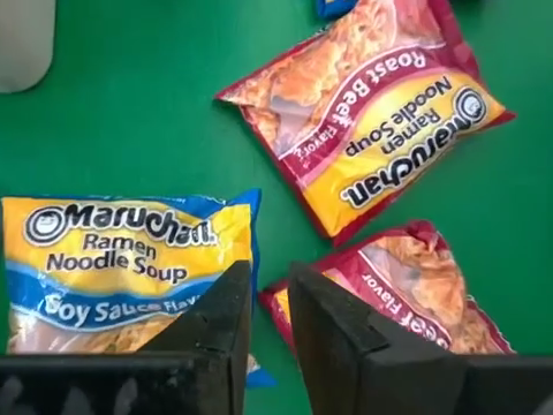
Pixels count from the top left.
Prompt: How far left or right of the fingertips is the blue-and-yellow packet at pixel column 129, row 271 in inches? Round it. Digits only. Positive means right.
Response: -2

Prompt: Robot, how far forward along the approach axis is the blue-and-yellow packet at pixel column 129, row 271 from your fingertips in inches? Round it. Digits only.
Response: 2

